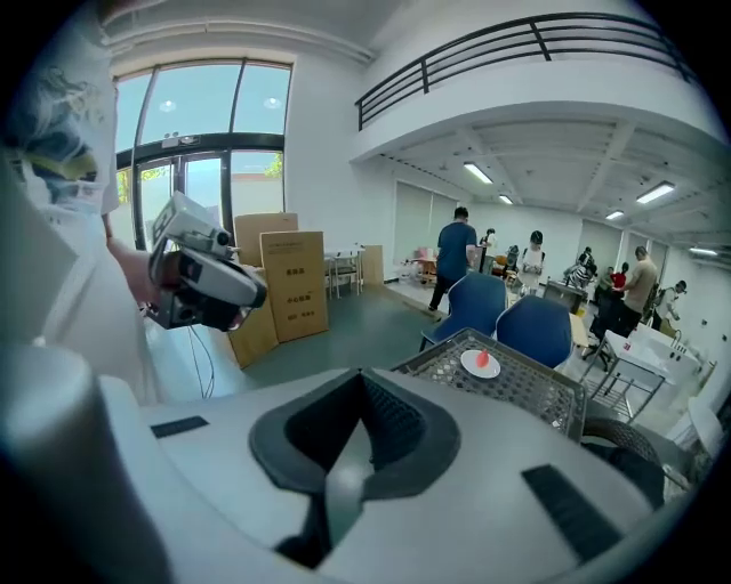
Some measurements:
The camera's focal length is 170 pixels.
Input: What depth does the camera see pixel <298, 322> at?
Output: about 67.9 inches
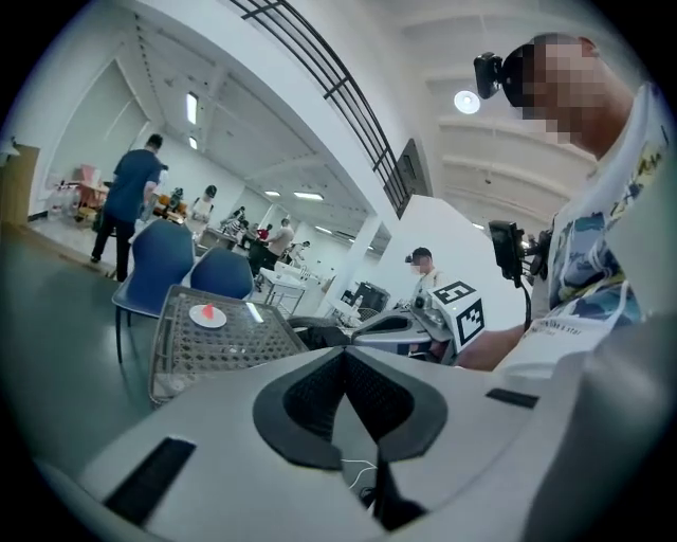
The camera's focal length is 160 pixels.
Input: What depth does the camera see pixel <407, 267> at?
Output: about 140.7 inches
